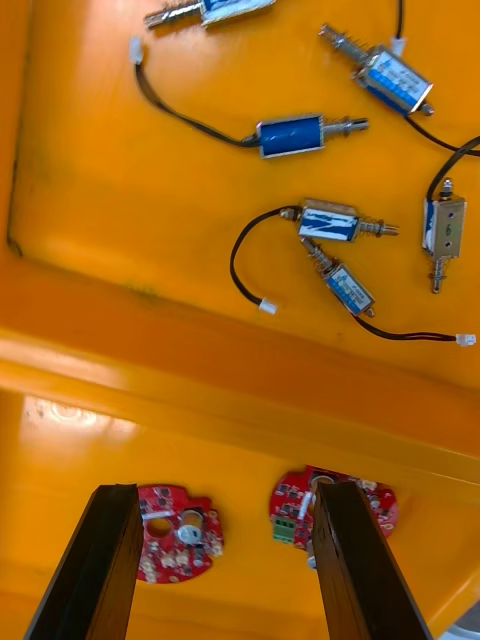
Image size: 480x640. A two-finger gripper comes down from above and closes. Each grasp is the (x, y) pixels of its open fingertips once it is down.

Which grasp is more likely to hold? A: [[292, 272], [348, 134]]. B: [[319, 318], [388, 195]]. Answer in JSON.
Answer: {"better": "B", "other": "blocked"}

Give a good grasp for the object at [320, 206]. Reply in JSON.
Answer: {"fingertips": [[320, 307], [362, 195]]}

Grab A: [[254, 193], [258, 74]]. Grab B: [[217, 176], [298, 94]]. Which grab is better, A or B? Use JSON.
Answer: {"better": "A", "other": "slips"}

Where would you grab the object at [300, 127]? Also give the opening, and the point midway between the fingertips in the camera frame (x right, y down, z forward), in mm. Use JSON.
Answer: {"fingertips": [[263, 94], [266, 178]], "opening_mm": 37, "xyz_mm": [17, -82, 187]}

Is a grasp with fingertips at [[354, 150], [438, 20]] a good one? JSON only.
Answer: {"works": true}

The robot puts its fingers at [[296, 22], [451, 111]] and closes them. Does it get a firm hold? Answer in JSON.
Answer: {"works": true}

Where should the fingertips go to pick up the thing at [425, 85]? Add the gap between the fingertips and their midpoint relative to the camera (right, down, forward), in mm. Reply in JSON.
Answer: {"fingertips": [[365, 127], [421, 48]], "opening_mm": 38, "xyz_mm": [74, -101, 178]}

